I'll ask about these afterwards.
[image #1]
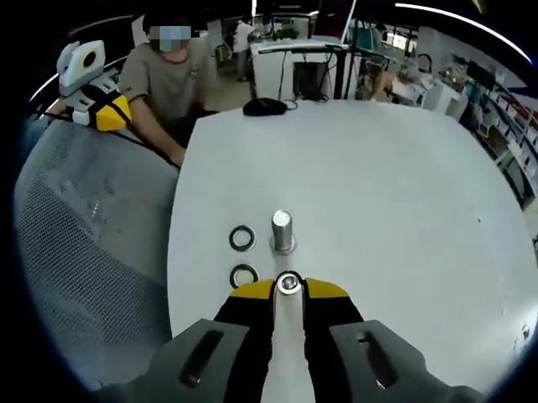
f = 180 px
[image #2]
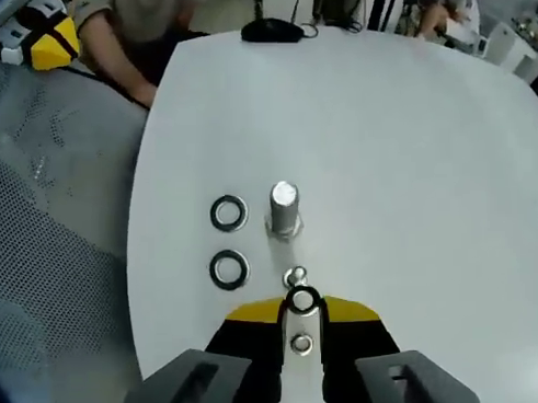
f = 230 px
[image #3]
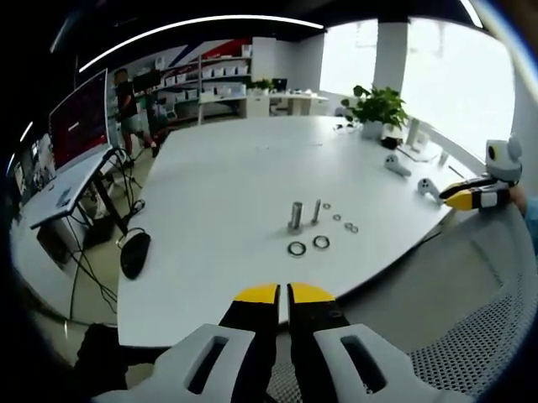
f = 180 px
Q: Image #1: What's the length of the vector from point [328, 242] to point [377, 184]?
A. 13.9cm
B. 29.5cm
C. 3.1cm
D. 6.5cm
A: A.
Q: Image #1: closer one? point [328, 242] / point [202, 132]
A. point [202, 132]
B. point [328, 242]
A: B.
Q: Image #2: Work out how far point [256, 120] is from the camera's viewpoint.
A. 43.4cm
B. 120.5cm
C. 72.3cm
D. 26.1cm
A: D.
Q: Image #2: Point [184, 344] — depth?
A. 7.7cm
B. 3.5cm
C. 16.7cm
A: C.
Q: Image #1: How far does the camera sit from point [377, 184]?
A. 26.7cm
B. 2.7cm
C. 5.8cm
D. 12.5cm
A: A.
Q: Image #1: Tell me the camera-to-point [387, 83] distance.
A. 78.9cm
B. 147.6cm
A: B.
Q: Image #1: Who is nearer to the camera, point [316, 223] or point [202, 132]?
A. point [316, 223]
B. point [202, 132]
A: A.
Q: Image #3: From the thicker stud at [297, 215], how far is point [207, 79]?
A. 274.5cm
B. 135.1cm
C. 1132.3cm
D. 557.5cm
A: D.
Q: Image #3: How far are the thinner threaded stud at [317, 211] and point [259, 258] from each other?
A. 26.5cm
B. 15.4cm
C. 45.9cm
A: B.
